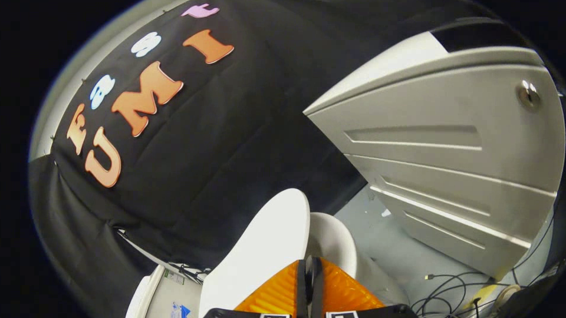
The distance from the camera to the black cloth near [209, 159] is 99 cm.
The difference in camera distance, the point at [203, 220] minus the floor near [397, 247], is 58 cm.
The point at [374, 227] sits 68 cm from the camera.
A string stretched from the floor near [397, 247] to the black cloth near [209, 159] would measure 99 cm.
